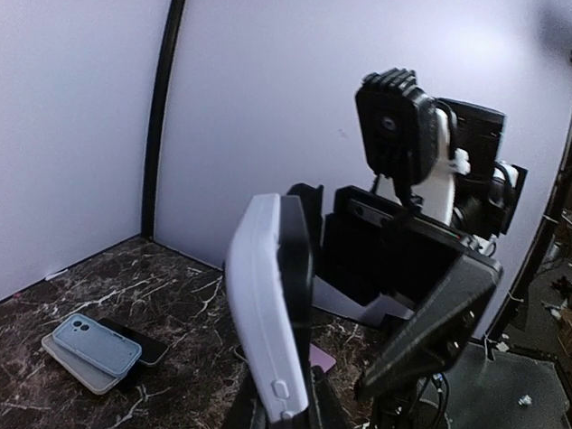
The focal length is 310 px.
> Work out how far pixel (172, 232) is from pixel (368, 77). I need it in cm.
85.0 centimeters.
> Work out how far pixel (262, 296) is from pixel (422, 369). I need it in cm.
11.4 centimeters.
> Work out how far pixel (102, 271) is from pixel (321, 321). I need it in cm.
51.6 centimeters.
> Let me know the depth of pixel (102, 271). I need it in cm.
62.9 centimeters.
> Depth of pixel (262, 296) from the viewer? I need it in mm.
63 millimeters.
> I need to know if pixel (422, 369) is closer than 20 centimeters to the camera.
Yes.
